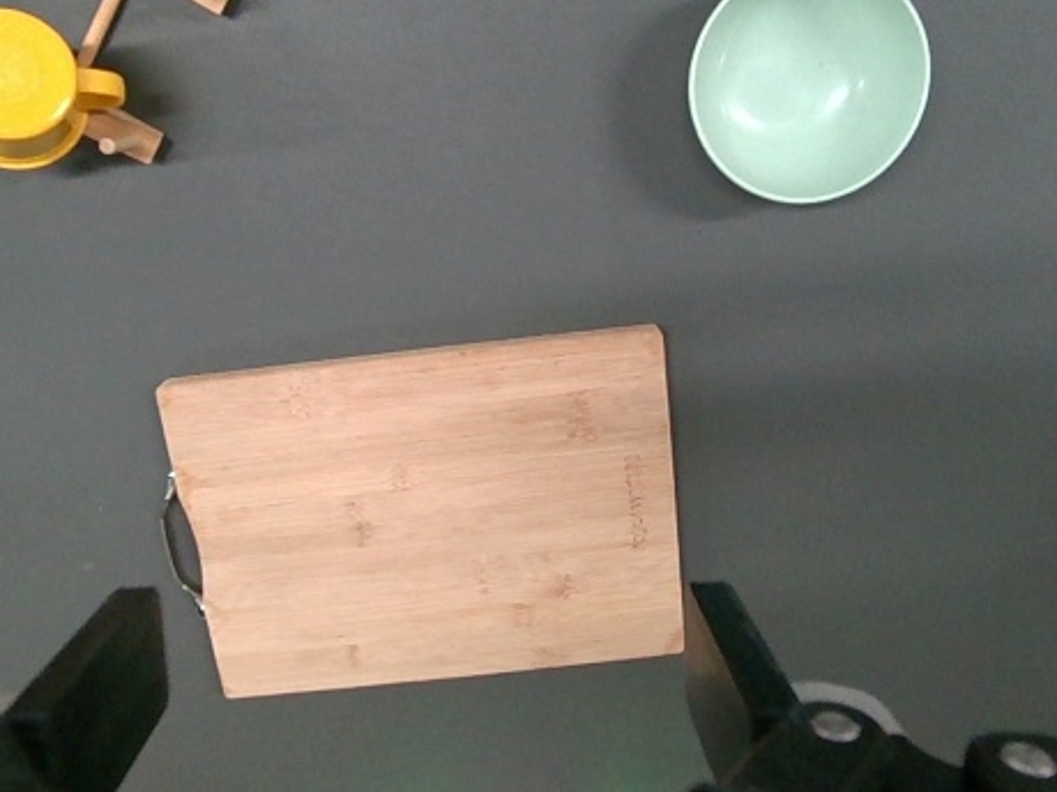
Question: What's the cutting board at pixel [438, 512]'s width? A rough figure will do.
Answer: 324 millimetres.

